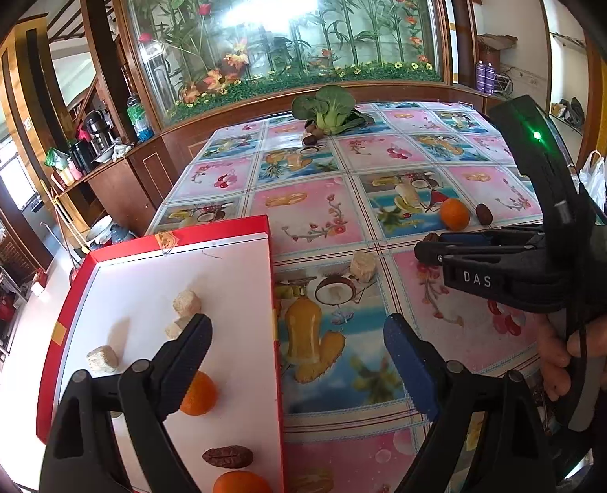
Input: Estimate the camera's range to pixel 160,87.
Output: 1.004 m.
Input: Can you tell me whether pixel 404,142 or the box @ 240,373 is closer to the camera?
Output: The box @ 240,373.
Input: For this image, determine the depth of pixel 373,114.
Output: 0.512 m.
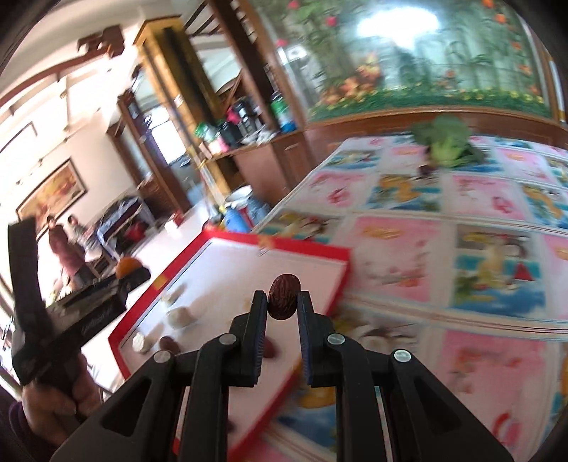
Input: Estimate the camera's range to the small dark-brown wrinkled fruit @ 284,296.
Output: 0.120 m.
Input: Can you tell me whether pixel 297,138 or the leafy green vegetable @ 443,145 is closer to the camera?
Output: The leafy green vegetable @ 443,145.
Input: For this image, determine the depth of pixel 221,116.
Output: 1.865 m.
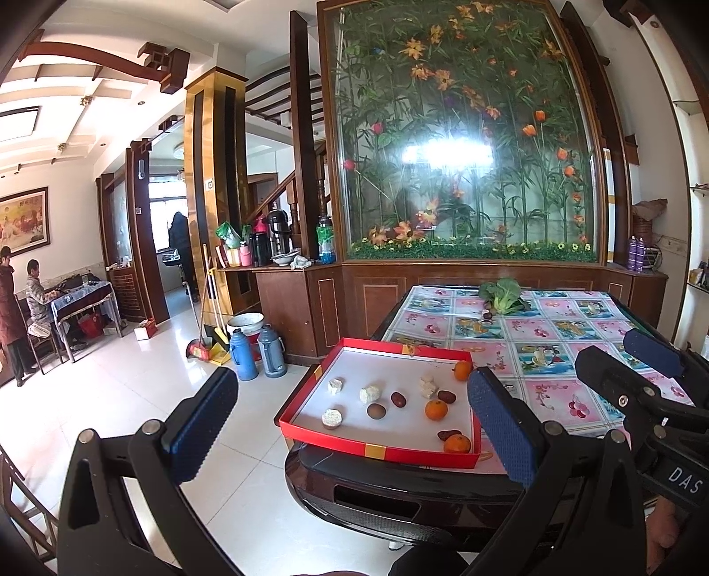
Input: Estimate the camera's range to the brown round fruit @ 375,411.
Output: 0.357 m.
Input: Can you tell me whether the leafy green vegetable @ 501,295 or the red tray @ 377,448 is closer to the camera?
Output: The red tray.
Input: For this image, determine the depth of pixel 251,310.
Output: 2.276 m.
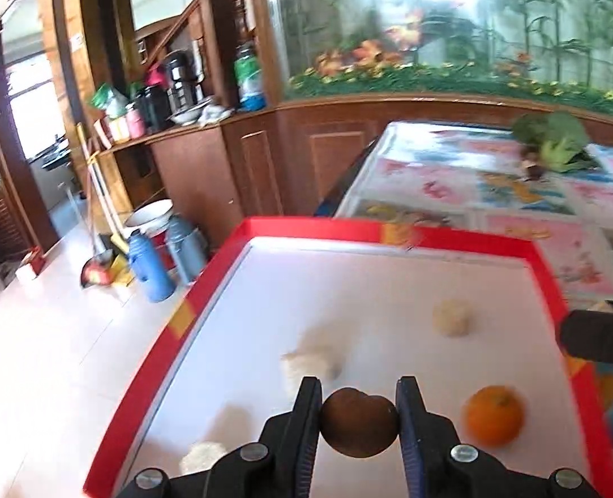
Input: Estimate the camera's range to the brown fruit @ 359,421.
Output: 0.094 m.
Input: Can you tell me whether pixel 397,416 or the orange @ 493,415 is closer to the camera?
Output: Pixel 397,416.
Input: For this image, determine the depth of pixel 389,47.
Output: 1.210 m.
